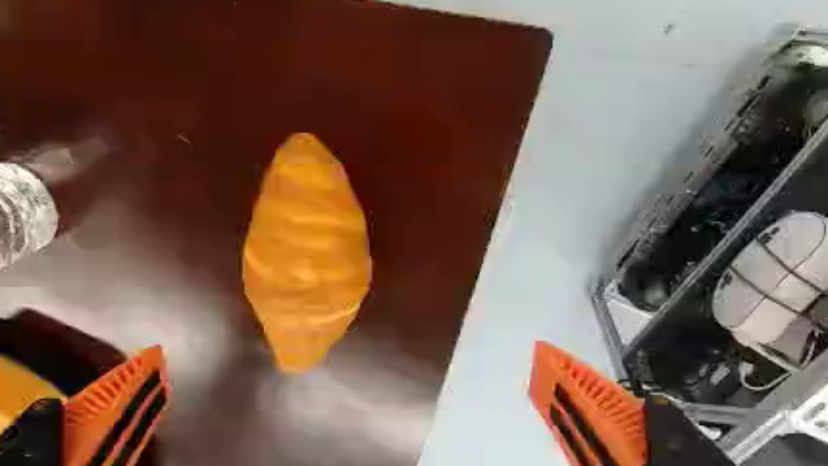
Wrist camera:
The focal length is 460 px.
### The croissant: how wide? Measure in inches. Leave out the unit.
2.6

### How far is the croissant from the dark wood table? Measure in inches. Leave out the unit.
3.8

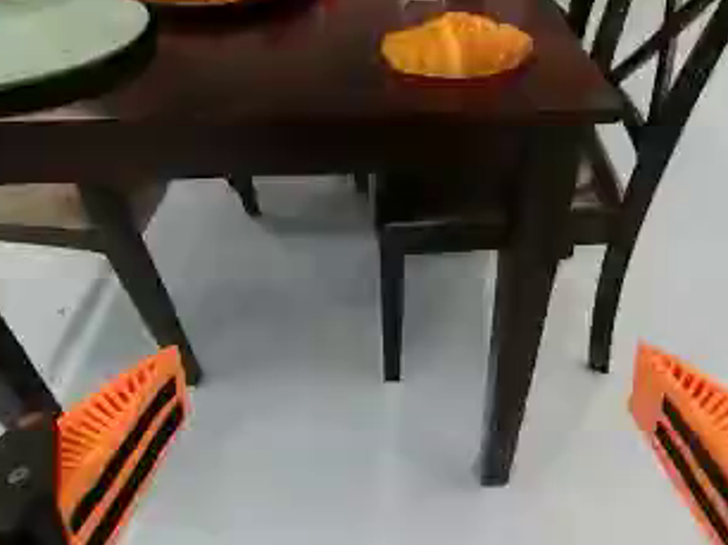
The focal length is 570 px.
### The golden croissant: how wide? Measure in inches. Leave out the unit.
2.4

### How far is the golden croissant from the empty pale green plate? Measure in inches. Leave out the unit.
18.5

